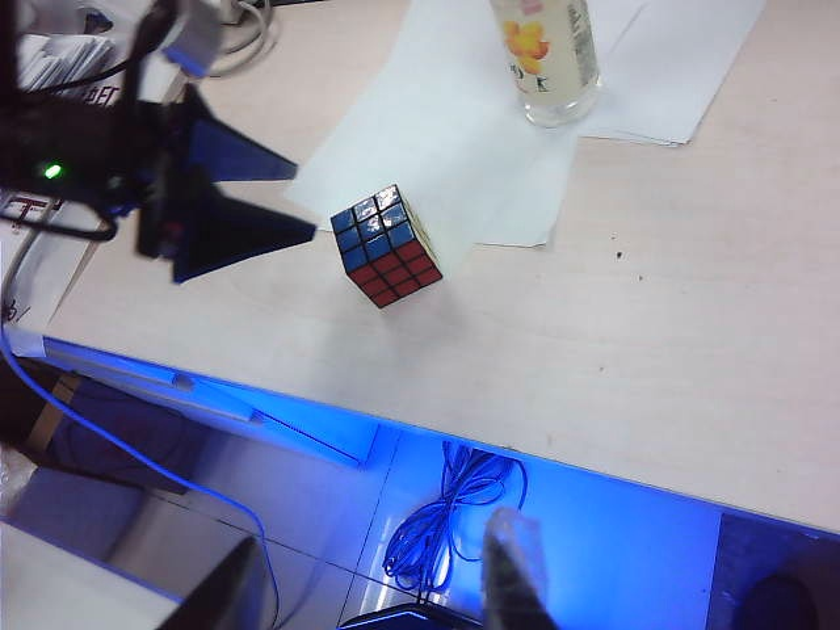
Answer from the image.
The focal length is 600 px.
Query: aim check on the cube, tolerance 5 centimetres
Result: No
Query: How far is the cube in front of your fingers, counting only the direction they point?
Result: ~31.5 centimetres
